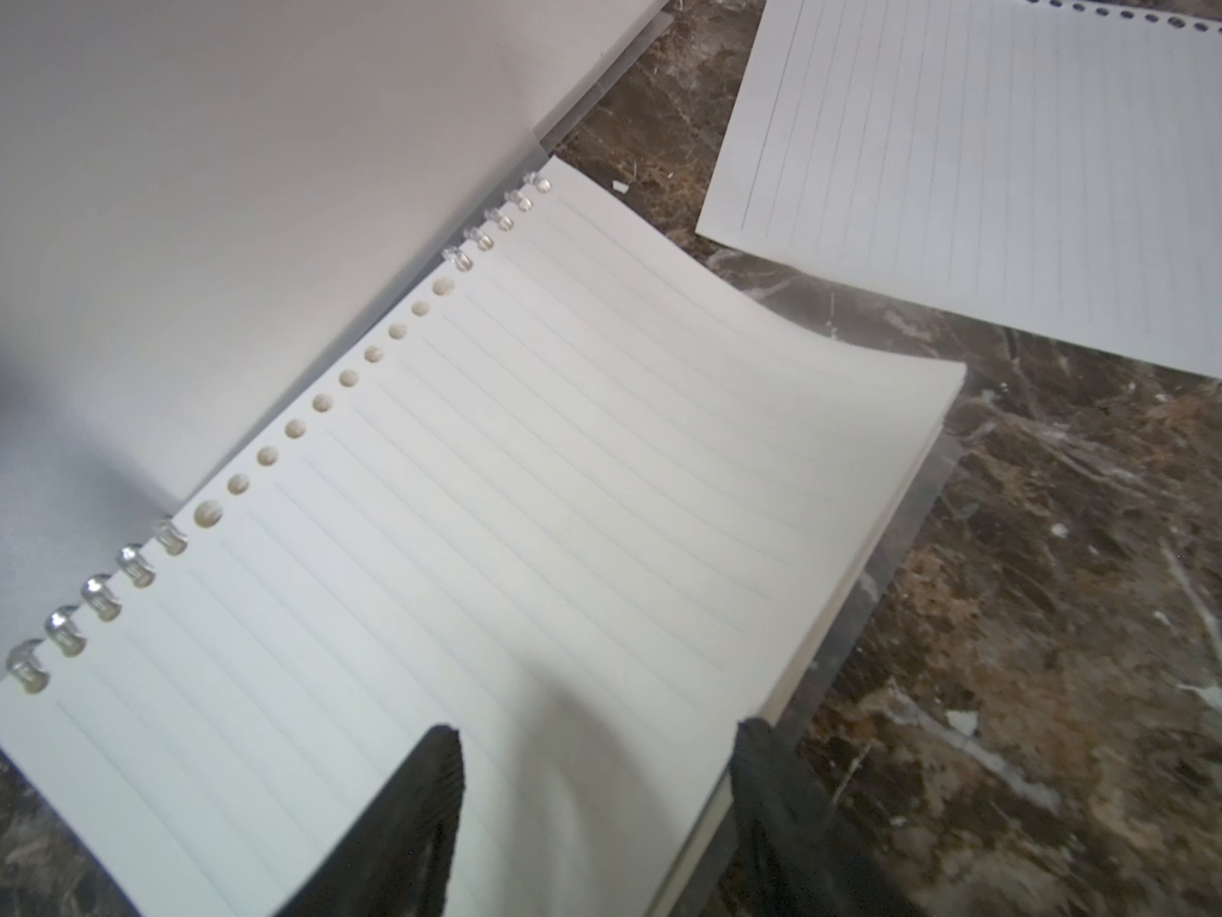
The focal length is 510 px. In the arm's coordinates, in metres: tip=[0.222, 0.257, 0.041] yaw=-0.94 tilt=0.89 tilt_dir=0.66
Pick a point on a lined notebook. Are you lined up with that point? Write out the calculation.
Lined notebook: at (545, 533)
Spot straight below the gripper: (603, 740)
Error right in the picture ≈ -0.015 m
Error up in the picture ≈ 0.046 m
Picture right, in the arm's axes = (cos(yaw), sin(yaw)) = (cos(-0.94), sin(-0.94)) = (0.590, -0.808)
Picture up, in the arm's axes = (-sin(yaw), cos(yaw)) = (0.808, 0.590)
Move = error right * picture right + error up * picture up = -0.015 * (0.590, -0.808) + 0.046 * (0.808, 0.590) = (0.028, 0.039) m
Target = tip + move = (0.222, 0.257) + (0.028, 0.039) = (0.250, 0.296) m
Distance to move = sqrt(0.028^2 + 0.039^2) = 0.048 m
Lined up (within 0.02 m)? 0.048 >= 0.02, so no
